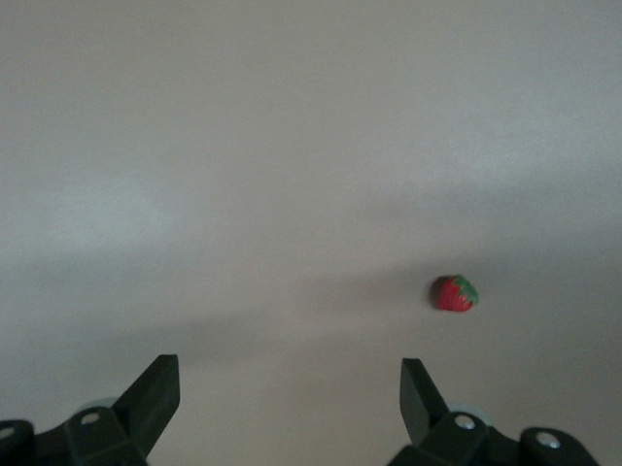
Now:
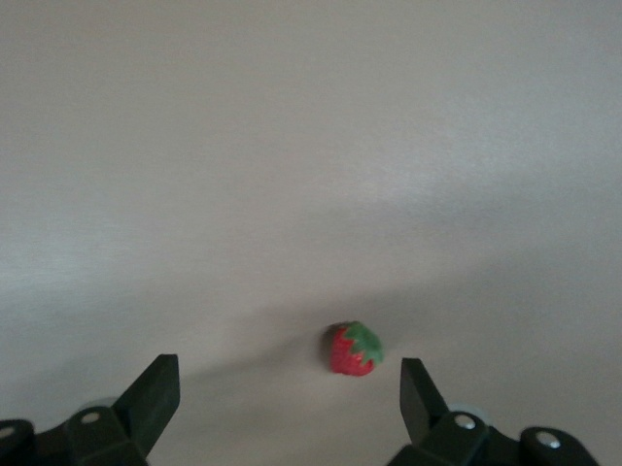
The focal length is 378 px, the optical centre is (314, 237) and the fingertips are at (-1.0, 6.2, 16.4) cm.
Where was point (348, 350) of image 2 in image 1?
[456, 293]
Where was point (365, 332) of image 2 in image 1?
[467, 282]
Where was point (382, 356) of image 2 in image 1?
[478, 300]
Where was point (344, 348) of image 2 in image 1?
[453, 291]
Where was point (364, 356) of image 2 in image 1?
[467, 298]
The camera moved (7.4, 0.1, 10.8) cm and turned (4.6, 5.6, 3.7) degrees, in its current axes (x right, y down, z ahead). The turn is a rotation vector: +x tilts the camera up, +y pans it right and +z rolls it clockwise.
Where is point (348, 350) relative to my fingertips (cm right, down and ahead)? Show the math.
Match in image 1: (456, 293)
Lens distortion: small
Without the rotation = (456, 293) rotated by (-4.6, -5.6, -3.7) degrees = (421, 314)
Disparity in x = 421 - 348 = 73 px
Pixels from centre = 421 - 314 = 107 px
Depth = (focal length * move right - pixels from centre * move ahead) / disparity = (378 * 7.4 - 107 * 10.8) / 73 = (2797.2 - 1155.6) / 73 = 1641.6 / 73 = 22.5 cm
Right of the camera = (x - centre x) * depth / focal length = (348 - 314) * 22.5 / 378 = 2.0 cm
Down from the camera = (y - centre y) * depth / focal length = (350 - 237) * 22.5 / 378 = 6.7 cm
From the fingertips = (right, down, depth) - fingertips = (2.0, 6.7, 22.5) - (-1.0, 6.2, 16.4) = (3.0, 0.5, 6.1) cm
Would closing now pinch that exact spot? no
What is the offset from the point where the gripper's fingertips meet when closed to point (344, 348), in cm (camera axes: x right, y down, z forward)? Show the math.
Match in image 1: (453, 291)
Lens distortion: small
Without the rotation = (453, 291) rotated by (-4.6, -5.6, -3.7) degrees = (418, 312)
Disparity in x = 418 - 344 = 74 px
Pixels from centre = 418 - 314 = 104 px
Depth = (focal length * move right - pixels from centre * move ahead) / disparity = (378 * 7.4 - 104 * 10.8) / 74 = (2797.2 - 1123.2) / 74 = 1674 / 74 = 22.6 cm
Right of the camera = (x - centre x) * depth / focal length = (344 - 314) * 22.6 / 378 = 1.8 cm
Down from the camera = (y - centre y) * depth / focal length = (348 - 237) * 22.6 / 378 = 6.6 cm
From the fingertips = (right, down, depth) - fingertips = (1.8, 6.6, 22.6) - (-1.0, 6.2, 16.4) = (2.8, 0.4, 6.2) cm
Would closing now pinch that exact spot? no
